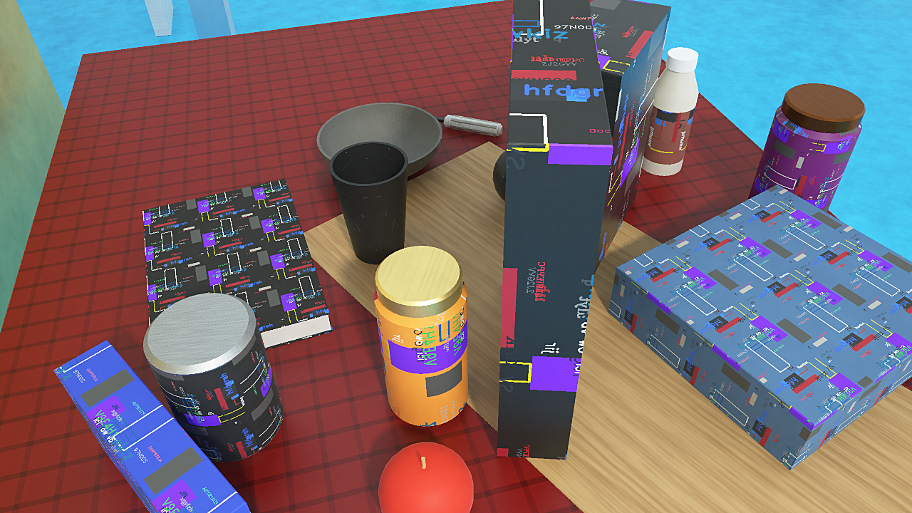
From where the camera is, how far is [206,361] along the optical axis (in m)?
0.448

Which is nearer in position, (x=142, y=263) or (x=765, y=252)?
(x=765, y=252)

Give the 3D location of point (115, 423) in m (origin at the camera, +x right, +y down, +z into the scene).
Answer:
(-0.213, 0.104, 0.436)

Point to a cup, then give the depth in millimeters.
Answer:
(373, 201), 616 millimeters

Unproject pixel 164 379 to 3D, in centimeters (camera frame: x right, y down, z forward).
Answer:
(-19.0, 8.0, 45.5)

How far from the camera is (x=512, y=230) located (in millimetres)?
372

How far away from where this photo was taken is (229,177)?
2.607 feet

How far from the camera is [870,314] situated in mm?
539

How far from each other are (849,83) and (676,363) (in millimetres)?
2320

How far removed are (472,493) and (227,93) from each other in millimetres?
690

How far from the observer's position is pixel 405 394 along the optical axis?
0.509m

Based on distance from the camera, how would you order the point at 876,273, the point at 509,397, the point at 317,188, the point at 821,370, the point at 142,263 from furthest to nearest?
the point at 317,188, the point at 142,263, the point at 876,273, the point at 821,370, the point at 509,397

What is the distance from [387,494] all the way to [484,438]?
107 mm

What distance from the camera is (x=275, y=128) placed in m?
0.871

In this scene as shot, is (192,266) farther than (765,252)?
Yes

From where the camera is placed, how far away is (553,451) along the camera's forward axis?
0.506 metres

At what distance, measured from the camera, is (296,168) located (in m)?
0.805

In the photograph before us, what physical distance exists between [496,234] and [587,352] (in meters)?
0.172
